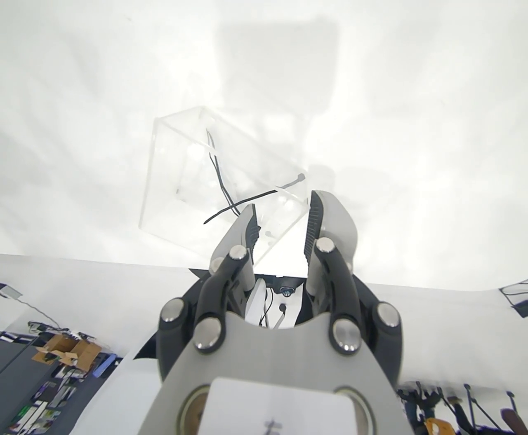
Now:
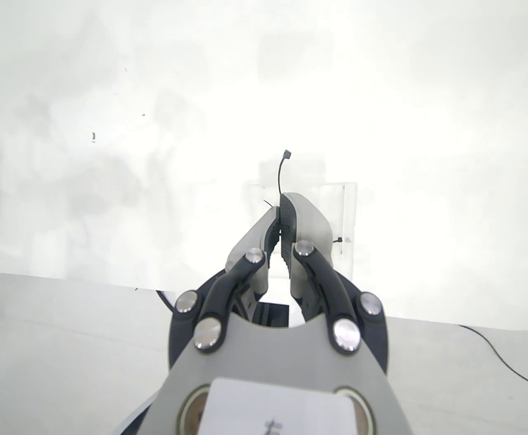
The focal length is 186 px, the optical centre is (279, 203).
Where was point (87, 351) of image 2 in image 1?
[110, 275]
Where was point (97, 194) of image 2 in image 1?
out of view
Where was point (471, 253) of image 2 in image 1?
[453, 232]
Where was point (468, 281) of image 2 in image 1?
[440, 256]
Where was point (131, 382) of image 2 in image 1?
[156, 291]
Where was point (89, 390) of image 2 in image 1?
[123, 299]
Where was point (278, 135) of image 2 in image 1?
[203, 75]
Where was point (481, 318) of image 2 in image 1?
[443, 284]
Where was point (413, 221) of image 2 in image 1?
[395, 200]
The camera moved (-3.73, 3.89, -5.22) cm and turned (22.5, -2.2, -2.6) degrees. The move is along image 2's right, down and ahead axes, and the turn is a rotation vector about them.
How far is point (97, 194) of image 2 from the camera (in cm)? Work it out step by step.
In image 1: out of view, so can't triangulate
Depth: about 24.3 cm
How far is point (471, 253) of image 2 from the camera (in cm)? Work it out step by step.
In image 1: (453, 232)
Lens distortion: small
Corrected for the turn = (453, 232) rotated by (-22.5, 2.2, 2.6) degrees = (495, 330)
Shift in y = 330 - 253 = 77 px
Pixels from centre = 330 - 203 = 127 px
Depth = (focal length * move down - pixels from centre * move ahead) / shift = (186 * 3.89 - 127 * (-5.22)) / 77 = (723.54 - (-662.94)) / 77 = 1386.48 / 77 = 18.0 cm
